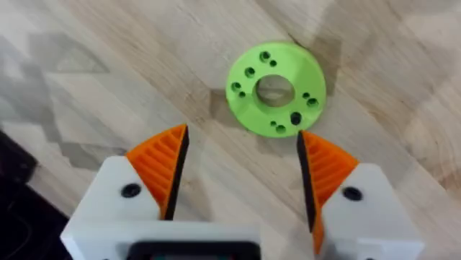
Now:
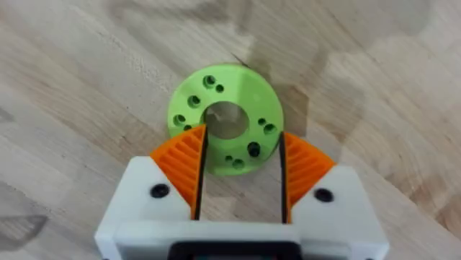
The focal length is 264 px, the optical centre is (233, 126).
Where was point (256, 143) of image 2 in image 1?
[298, 113]
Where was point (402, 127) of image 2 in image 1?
[443, 115]
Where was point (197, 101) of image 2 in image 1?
[252, 72]
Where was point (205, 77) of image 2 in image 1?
[261, 52]
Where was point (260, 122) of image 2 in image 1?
[304, 96]
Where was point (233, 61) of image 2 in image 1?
[286, 39]
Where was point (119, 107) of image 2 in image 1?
[189, 70]
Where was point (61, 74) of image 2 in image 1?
[147, 39]
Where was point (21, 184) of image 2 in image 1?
[111, 123]
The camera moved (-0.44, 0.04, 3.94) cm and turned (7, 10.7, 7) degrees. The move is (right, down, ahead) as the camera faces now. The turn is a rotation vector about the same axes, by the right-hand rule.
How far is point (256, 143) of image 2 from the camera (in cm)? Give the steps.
In image 1: (298, 113)
Lens distortion: small
Without the rotation = (298, 113) rotated by (-7, -10.7, -7) degrees = (247, 141)
Disparity in x = 247 - 256 = -9 px, too small to triangulate
Estimated depth: about 20.7 cm
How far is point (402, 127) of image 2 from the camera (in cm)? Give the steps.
In image 1: (443, 115)
Lens distortion: small
Without the rotation = (443, 115) rotated by (-7, -10.7, -7) degrees = (371, 127)
Disparity in x = 371 - 402 = -31 px
Pixels from centre = 371 - 233 = 138 px
Depth = (focal length * move right - pixels from centre * move ahead) / disparity = (264 * (-0.44) - 138 * 3.94) / (-31) = (-116.16 - 543.72) / (-31) = -659.88 / (-31) = 21.3 cm
